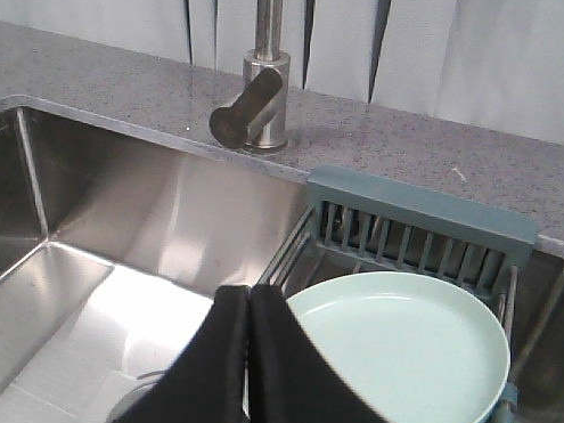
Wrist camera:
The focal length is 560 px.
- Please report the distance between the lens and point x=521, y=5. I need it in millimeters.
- 543 mm
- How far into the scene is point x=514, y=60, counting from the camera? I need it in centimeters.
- 57.1 cm
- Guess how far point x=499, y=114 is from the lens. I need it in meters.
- 0.606 m
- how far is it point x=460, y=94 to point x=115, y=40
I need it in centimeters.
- 45.2 cm
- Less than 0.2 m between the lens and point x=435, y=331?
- No
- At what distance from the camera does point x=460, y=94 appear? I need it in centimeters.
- 61.4 cm
